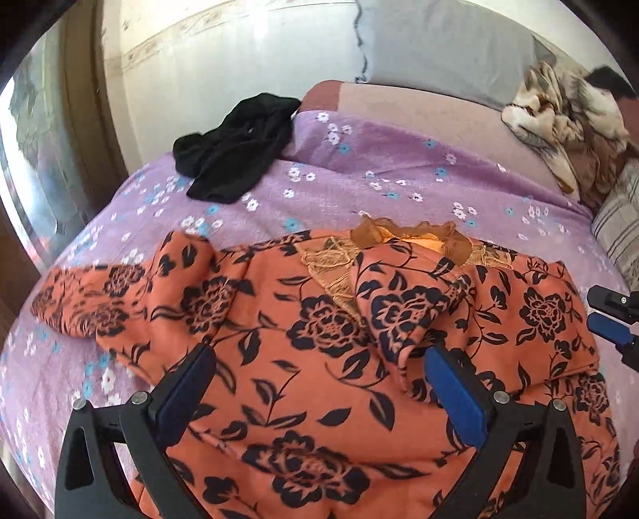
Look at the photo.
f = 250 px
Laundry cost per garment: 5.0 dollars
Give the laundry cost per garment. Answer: The laundry cost is 5.0 dollars per garment.
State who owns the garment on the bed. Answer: I can't tell from the photo who owns it.
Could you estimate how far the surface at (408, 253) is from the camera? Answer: Approx. 8.2 inches
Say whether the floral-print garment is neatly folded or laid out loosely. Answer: It is laid out loosely, with some wrinkles.
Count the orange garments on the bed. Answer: Just one
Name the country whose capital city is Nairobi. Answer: Nairobi is the capital of Kenya.
